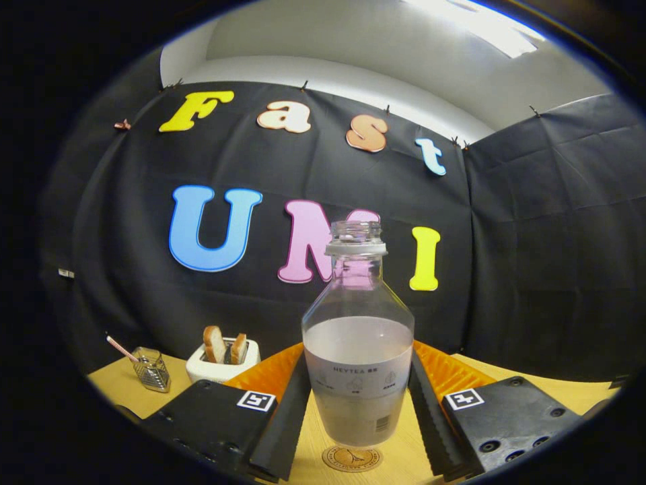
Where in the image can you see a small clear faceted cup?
[152, 369]

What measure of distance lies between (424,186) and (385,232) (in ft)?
1.23

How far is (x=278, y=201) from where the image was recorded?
2.253 feet

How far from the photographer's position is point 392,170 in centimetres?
87.0

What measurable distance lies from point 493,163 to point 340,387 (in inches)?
56.14

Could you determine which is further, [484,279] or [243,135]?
[484,279]

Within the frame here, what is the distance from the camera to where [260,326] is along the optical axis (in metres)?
0.58

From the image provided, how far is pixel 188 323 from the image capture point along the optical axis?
20.49 inches

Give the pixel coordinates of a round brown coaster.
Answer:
(351, 459)

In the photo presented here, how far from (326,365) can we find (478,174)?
1.41 metres

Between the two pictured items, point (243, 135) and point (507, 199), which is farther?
point (507, 199)

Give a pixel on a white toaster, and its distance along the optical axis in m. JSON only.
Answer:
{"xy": [223, 370], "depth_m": 0.251}

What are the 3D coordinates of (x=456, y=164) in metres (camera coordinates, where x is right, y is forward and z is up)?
(0.771, 1.065, 0.559)

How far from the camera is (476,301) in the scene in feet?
2.79

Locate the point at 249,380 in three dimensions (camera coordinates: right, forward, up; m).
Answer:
(-0.042, 0.088, -0.079)

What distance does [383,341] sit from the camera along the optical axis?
0.09m

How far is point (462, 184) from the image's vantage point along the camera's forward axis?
103.3 centimetres

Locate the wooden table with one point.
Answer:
(122, 387)

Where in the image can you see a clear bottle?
[358,350]

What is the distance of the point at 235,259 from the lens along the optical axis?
1.996ft

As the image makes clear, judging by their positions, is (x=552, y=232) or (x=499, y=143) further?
(x=499, y=143)

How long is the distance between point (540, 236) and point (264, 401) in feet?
3.74
